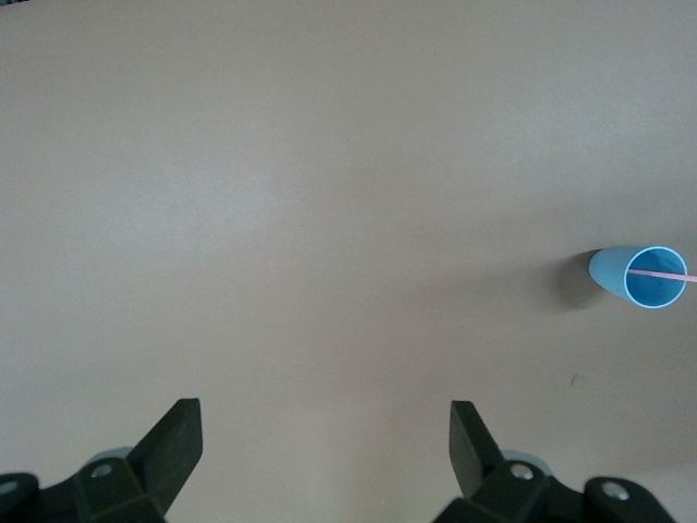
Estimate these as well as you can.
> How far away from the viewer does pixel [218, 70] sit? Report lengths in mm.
590 mm
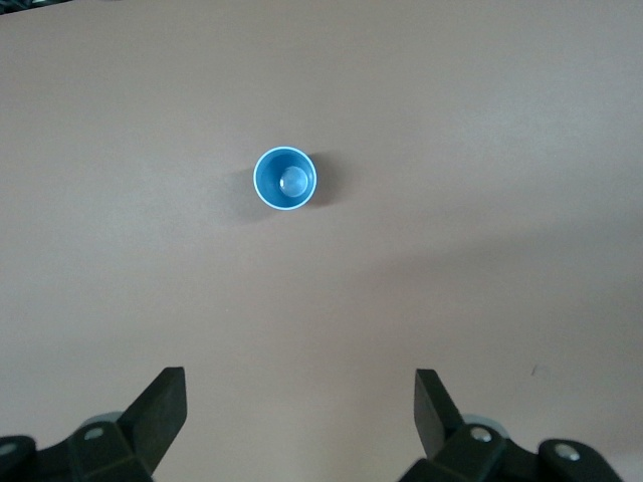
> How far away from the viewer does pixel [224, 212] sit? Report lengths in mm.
592 mm
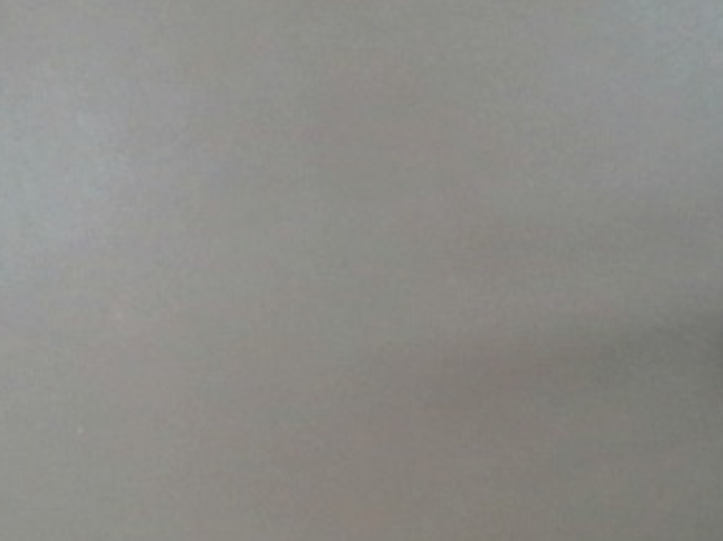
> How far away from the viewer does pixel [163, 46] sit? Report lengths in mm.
614 mm
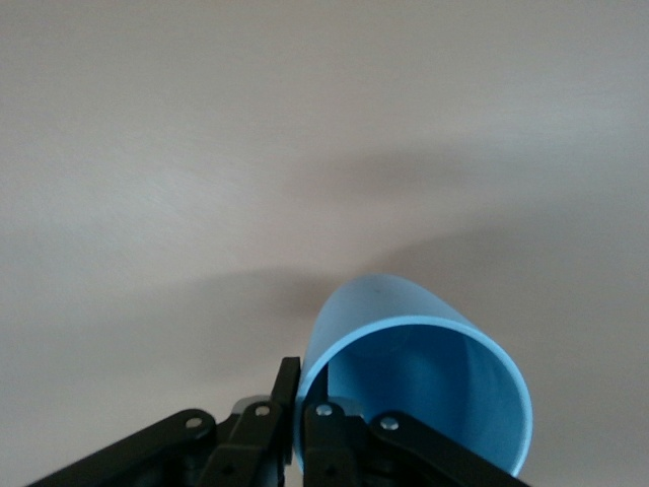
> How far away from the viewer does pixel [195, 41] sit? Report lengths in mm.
258 mm
